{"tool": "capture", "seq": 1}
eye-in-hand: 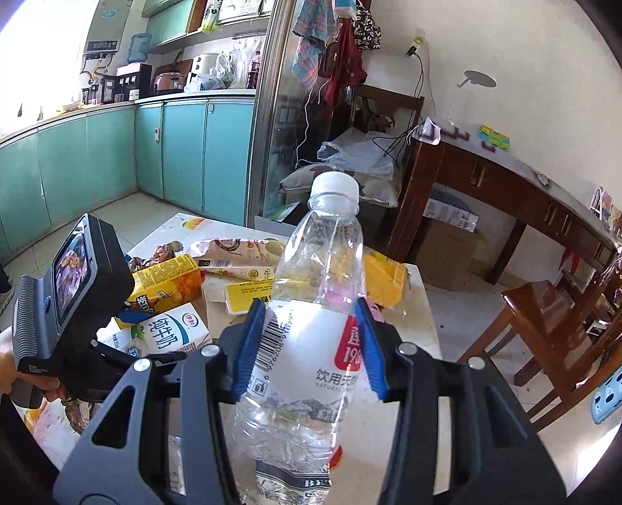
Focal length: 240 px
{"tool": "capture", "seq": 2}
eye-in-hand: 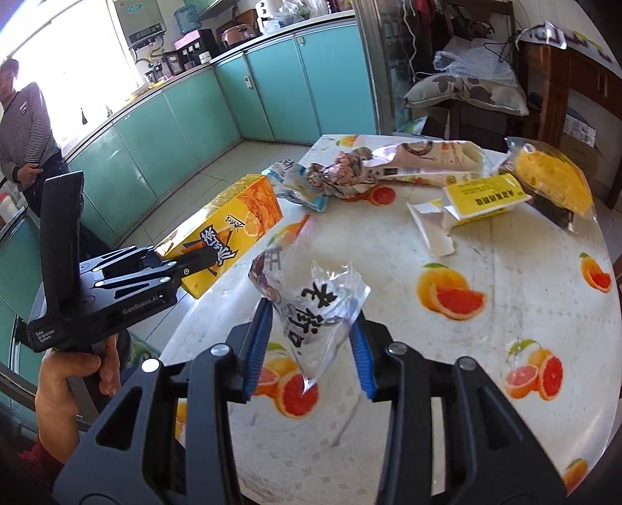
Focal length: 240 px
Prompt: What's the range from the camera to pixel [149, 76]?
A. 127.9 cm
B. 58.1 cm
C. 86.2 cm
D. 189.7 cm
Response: A. 127.9 cm

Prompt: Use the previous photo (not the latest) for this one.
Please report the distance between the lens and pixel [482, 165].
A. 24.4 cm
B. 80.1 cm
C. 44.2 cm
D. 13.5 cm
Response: C. 44.2 cm

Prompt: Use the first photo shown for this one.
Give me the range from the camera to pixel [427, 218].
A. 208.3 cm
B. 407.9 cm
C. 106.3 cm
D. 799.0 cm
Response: C. 106.3 cm

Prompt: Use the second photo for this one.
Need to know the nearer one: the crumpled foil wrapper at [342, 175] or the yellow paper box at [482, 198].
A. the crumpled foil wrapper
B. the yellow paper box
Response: B. the yellow paper box

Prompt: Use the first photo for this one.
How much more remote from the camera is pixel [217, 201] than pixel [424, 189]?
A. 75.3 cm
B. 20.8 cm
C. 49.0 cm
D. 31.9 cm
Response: A. 75.3 cm

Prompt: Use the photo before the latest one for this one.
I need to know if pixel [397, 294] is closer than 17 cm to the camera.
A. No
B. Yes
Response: A. No

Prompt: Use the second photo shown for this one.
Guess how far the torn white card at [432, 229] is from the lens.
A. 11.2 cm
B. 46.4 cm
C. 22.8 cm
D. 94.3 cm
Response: C. 22.8 cm

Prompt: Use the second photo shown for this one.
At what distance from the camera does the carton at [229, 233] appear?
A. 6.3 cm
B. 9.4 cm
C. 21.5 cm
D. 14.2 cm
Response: C. 21.5 cm

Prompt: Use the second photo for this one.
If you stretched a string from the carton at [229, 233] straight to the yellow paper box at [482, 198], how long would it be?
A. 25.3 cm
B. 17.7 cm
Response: A. 25.3 cm

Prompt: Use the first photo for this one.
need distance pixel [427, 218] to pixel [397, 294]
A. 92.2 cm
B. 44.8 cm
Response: A. 92.2 cm

